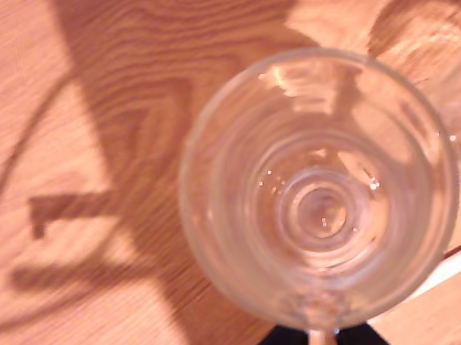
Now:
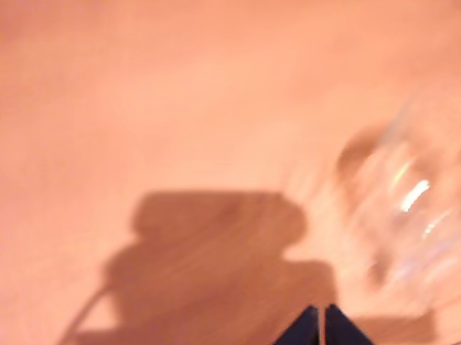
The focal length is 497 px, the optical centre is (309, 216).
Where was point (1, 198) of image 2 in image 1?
out of view
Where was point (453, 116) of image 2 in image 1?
out of view
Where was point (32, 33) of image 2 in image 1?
out of view
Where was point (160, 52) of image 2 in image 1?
out of view
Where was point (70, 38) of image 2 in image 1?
out of view
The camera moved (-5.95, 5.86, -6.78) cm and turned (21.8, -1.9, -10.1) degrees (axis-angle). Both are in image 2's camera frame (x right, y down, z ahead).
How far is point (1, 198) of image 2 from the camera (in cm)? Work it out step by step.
In image 1: out of view, so can't triangulate
Depth by eye ≈ 27.8 cm
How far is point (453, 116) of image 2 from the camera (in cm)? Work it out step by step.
In image 1: out of view, so can't triangulate
Depth by eye ≈ 32.2 cm
